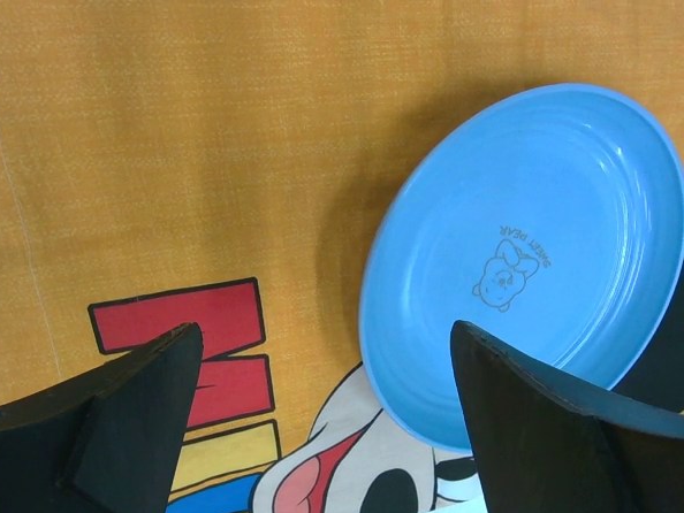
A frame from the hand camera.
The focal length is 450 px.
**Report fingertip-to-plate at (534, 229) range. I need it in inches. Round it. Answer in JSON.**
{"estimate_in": 6}

